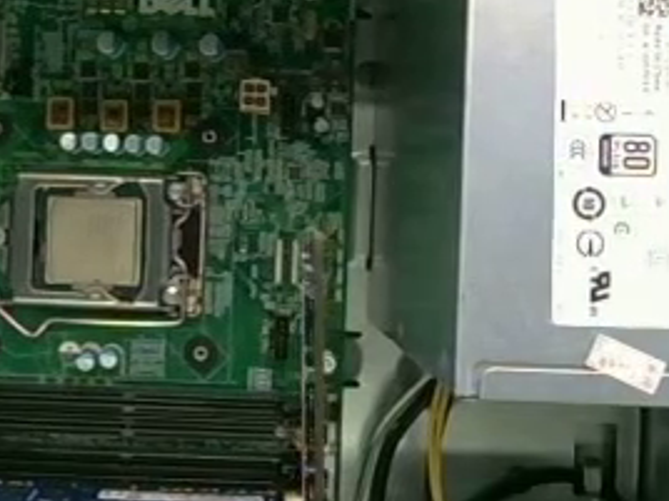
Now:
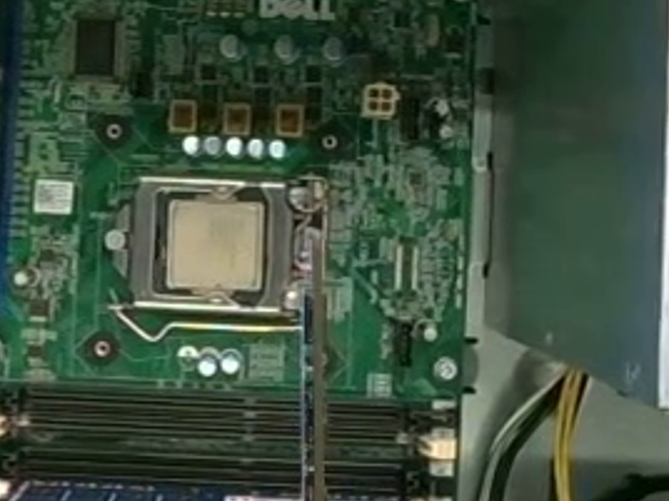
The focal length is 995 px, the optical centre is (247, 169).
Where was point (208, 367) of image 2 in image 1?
[86, 362]
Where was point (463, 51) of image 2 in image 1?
[342, 45]
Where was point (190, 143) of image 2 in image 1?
[68, 139]
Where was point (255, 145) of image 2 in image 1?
[133, 141]
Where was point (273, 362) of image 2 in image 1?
[154, 357]
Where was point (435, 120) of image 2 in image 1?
[312, 114]
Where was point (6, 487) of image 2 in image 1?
out of view
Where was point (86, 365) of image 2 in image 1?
out of view
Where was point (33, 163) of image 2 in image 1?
out of view
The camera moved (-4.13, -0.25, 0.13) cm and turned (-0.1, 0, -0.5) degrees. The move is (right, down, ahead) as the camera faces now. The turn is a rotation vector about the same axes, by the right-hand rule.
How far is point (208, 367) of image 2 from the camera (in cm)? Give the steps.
Match in image 1: (86, 362)
Lens distortion: small
Corrected for the turn = (86, 362) rotated by (0.1, 0, 0.5) degrees = (84, 359)
Disparity in x = 84 − 208 = -124 px
Pixels from centre = 84 − 247 = -163 px
Depth = (focal length × move right − pixels from centre × move ahead) ÷ disparity = (995 × (-4.13) − (-163) × 0.13) ÷ (-124) = (-4109.35 − (-21.19)) ÷ (-124) = -4088.16 ÷ (-124) = 33.0 cm
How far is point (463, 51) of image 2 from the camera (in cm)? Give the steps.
Match in image 1: (342, 45)
Lens distortion: small
Corrected for the turn = (342, 45) rotated by (0.1, 0, 0.5) degrees = (343, 44)
Disparity in x = 343 − 463 = -120 px
Pixels from centre = 343 − 247 = 96 px
Depth = (focal length × move right − pixels from centre × move ahead) ÷ disparity = (995 × (-4.13) − 96 × 0.13) ÷ (-120) = (-4109.35 − 12.48) ÷ (-120) = -4121.83 ÷ (-120) = 34.3 cm
